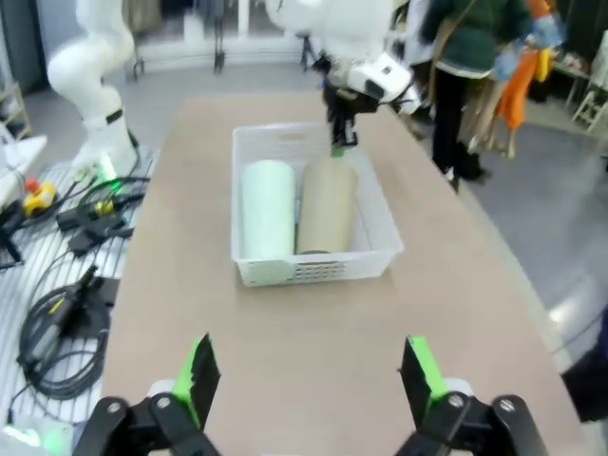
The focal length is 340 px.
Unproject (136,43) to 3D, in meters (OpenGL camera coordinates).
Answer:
(-1.925, 2.253, -3.123)

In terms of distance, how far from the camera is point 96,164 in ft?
2.496

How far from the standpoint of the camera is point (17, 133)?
2426mm

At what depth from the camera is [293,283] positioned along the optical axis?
1.508 feet

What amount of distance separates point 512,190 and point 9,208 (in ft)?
9.101

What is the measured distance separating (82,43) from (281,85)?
284.7 centimetres

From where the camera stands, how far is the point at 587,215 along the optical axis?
2.084 metres

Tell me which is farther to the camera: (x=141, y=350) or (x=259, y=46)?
(x=259, y=46)

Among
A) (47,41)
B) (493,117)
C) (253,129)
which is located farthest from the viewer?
(47,41)

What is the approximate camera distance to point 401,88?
0.420m

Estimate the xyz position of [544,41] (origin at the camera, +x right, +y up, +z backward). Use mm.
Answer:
(1395, 1168, -1408)

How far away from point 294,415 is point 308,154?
17.54 inches

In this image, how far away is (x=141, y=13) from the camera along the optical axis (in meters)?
2.766

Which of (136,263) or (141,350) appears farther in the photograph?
(136,263)

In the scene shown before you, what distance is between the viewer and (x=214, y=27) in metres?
3.171

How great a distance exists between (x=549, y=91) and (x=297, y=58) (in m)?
3.729

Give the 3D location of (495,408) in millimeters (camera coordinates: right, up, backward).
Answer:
(55, -48, -81)

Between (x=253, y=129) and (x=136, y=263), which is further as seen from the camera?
(x=253, y=129)

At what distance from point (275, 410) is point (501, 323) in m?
0.331

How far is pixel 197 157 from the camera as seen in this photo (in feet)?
2.197

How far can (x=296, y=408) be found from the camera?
0.343m

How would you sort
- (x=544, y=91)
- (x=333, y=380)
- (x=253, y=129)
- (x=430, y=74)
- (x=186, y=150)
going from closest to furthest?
(x=333, y=380), (x=253, y=129), (x=186, y=150), (x=430, y=74), (x=544, y=91)

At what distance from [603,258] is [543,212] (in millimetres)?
584
